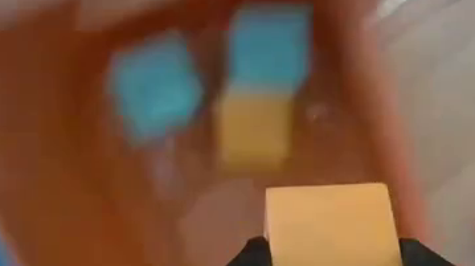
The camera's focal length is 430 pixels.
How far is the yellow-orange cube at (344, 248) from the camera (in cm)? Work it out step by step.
Actual size ≈ 3.0 cm
Edges: (271, 251), (399, 246)
Size in the image = √((399 − 271)² + (251 − 246)²) = 128 px
Depth = focal length × actual size ÷ size in the image = 430 × 3.0 ÷ 128 = 10.1 cm
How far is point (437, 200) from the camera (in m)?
0.239
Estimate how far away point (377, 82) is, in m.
0.219
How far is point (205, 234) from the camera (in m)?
0.228
